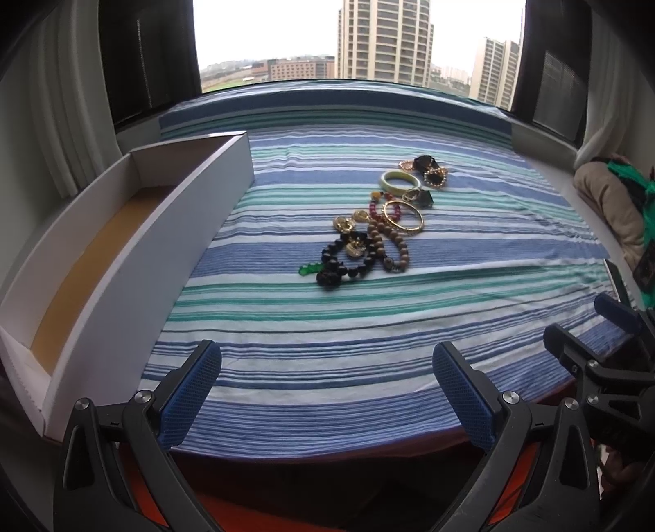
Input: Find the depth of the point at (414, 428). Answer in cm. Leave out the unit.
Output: 17.5
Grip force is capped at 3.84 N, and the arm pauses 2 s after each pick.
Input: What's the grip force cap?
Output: The grip force is capped at 3.84 N.
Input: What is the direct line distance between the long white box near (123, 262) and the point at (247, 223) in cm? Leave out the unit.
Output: 19.8
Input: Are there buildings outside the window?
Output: Yes, several tall ones.
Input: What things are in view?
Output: A striped cloth, a pile of bracelets and bangles, an open white box, black gripper jaws, curtains, and a window with buildings outside.
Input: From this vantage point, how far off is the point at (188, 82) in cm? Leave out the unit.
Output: 58.2
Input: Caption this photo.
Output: Bracelets and bangles lie on a striped cloth beside an open white box, in front of a window.
